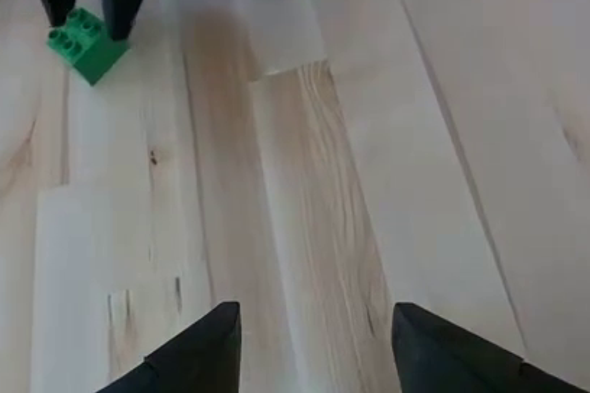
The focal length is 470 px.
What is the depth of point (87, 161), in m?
0.263
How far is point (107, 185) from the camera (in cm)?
25.4
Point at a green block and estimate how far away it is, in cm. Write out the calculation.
Location: (80, 42)
Endpoints: (66, 23), (111, 65)
Size in pixels = sqrt((111 - 66)^2 + (65 - 23)^2) = 62 px
True size ≈ 3.6 cm
Distance = focal length * true size / size in pixels = 470 * 3.6 / 62 = 27.3 cm
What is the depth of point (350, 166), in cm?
21.9
